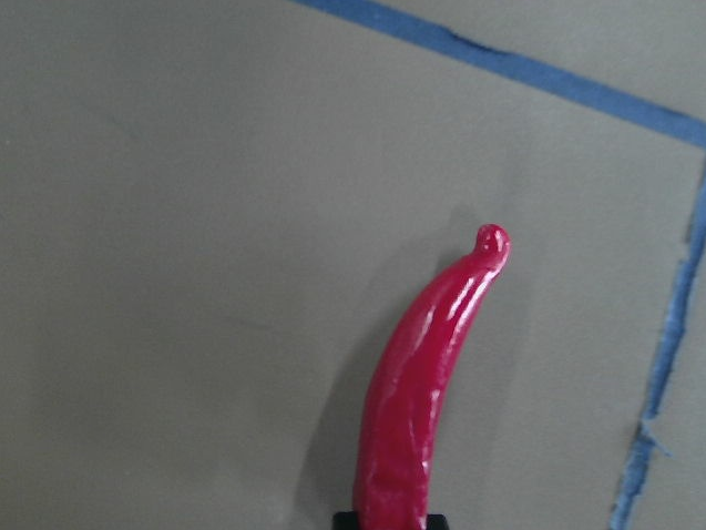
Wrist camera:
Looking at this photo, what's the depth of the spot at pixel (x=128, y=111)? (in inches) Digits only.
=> 7.0
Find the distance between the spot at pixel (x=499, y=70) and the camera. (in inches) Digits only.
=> 7.5
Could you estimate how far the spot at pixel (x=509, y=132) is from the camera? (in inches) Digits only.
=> 7.4
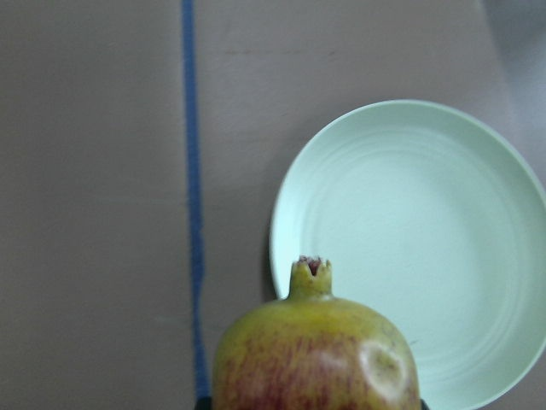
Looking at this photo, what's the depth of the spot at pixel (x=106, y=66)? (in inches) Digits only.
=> 12.5
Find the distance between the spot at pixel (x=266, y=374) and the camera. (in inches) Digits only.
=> 4.8
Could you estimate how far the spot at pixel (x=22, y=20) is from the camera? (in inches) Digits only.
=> 12.4
